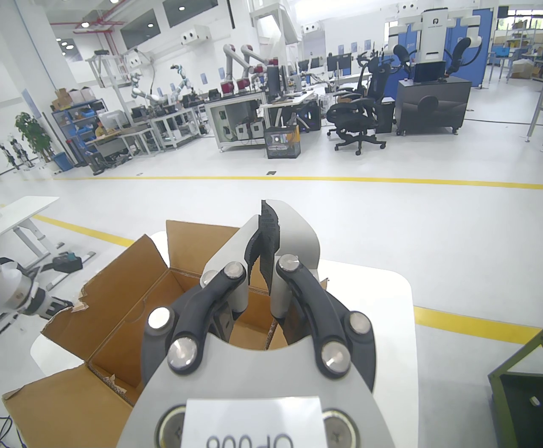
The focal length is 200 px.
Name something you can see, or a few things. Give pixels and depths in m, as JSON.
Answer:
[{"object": "box", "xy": [128, 298], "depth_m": 0.411}]

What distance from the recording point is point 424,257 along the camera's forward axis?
1231mm

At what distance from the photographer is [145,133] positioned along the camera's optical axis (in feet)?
15.111

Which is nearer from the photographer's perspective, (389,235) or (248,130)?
(389,235)

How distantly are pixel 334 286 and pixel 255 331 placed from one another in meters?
0.238

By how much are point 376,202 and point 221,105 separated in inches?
115.07

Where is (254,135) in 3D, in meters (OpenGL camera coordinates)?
(-0.198, 1.353, -3.390)

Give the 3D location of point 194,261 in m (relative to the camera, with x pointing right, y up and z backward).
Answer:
(-0.166, -0.104, -0.465)

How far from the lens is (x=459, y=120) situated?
2.476 meters

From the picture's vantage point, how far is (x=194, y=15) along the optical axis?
17.061 ft

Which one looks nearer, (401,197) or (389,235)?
(389,235)

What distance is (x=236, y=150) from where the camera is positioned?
3.646 m

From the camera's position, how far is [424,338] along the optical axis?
874 mm

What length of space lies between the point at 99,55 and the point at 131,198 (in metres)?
3.708

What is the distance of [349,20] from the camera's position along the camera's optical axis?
4659 mm

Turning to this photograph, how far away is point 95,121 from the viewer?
469.2cm

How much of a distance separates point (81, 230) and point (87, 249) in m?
0.566

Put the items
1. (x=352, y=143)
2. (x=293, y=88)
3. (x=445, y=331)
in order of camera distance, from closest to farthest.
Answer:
(x=445, y=331) → (x=352, y=143) → (x=293, y=88)
